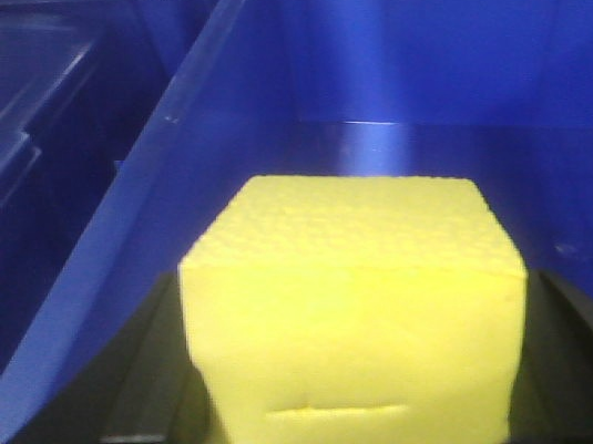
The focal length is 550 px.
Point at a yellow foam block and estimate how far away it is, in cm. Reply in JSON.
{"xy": [353, 305], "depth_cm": 8.2}
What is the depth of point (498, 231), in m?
0.092
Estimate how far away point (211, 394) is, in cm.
8.7
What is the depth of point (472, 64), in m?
0.481
